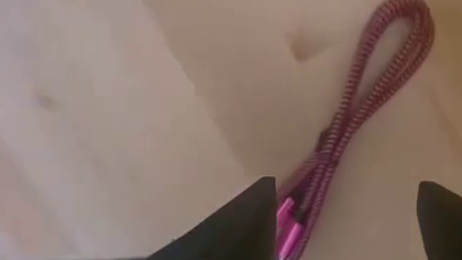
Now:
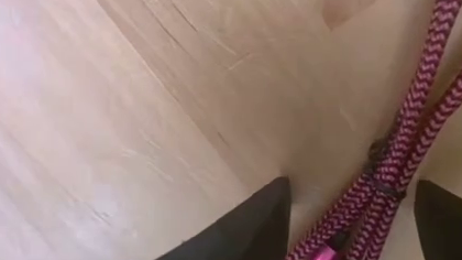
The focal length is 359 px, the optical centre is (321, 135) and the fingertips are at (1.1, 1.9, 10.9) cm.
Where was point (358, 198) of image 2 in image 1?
[309, 166]
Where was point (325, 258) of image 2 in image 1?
[287, 206]
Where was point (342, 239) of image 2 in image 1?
[298, 194]
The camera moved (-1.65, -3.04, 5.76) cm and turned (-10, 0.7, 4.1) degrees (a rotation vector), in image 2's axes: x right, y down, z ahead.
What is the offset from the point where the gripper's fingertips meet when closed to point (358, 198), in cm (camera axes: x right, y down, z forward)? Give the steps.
In image 1: (309, 166)
Lens distortion: small
With the camera's turn undone = (309, 166) rotated by (10, -0.7, -4.1) degrees = (305, 104)
Disparity in y = 104 - 198 = -94 px
Pixels from centre = 104 - 135 = -31 px
Depth = (focal length * move down - pixels from centre * move ahead) / disparity = (359 * (-3.04) - (-31) * 5.76) / (-94) = (-1091.36 - (-178.56)) / (-94) = -912.8 / (-94) = 9.7 cm
Right of the camera = (x - centre x) * depth / focal length = (358 - 321) * 9.7 / 359 = 1.0 cm
Down from the camera = (y - centre y) * depth / focal length = (198 - 135) * 9.7 / 359 = 1.7 cm
Offset = (right, down, depth) - fingertips = (1.0, 1.7, 9.7) - (1.1, 1.9, 10.9) = (-0.1, -0.2, -1.2) cm
Is that point where the fingertips would close? yes
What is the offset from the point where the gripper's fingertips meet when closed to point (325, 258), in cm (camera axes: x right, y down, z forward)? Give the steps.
In image 1: (287, 206)
Lens distortion: small
With the camera's turn undone = (287, 206) rotated by (10, -0.7, -4.1) degrees = (286, 145)
Disparity in y = 145 - 258 = -113 px
Pixels from centre = 145 - 135 = 10 px
Depth = (focal length * move down - pixels from centre * move ahead) / disparity = (359 * (-3.04) - 10 * 5.76) / (-113) = (-1091.36 - 57.6) / (-113) = -1148.96 / (-113) = 10.2 cm
Right of the camera = (x - centre x) * depth / focal length = (325 - 321) * 10.2 / 359 = 0.1 cm
Down from the camera = (y - centre y) * depth / focal length = (258 - 135) * 10.2 / 359 = 3.5 cm
Offset = (right, down, depth) - fingertips = (0.1, 3.5, 10.2) - (1.1, 1.9, 10.9) = (-1.0, 1.6, -0.7) cm
Is that point where the fingertips would close? maybe
